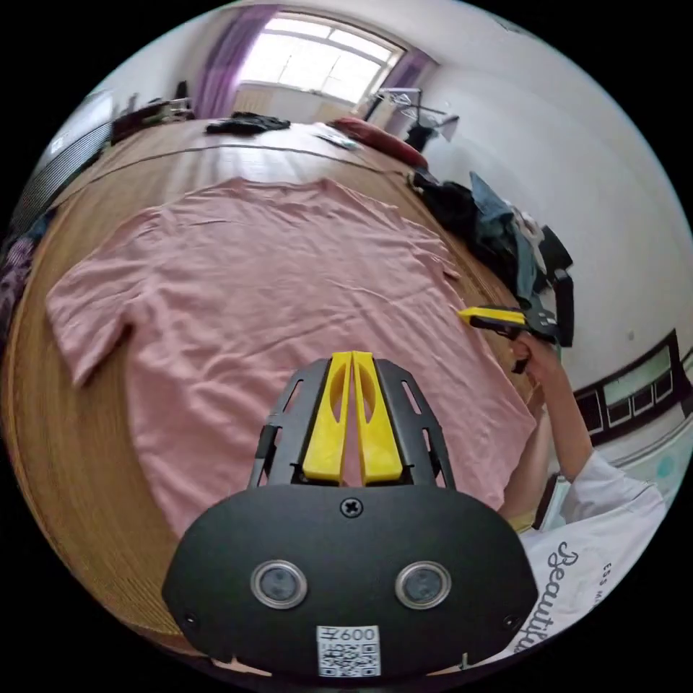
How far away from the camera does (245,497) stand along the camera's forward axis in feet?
0.15

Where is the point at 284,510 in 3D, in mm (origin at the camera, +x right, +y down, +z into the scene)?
(-18, 43, 44)

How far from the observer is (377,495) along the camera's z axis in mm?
49

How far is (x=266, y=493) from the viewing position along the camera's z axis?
4.8 centimetres

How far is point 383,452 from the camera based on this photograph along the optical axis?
0.225ft

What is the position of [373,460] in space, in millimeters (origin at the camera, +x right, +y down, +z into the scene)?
(8, 38, 66)

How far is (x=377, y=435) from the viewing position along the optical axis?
75mm

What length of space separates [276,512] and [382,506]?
0.095 feet

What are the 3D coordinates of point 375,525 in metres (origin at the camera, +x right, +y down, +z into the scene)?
(0.006, 0.045, 0.042)

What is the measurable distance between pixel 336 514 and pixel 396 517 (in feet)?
0.05

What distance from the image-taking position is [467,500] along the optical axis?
0.04 m

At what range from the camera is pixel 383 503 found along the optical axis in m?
0.05

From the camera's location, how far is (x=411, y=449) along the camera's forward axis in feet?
0.22

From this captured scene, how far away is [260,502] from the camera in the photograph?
0.04m
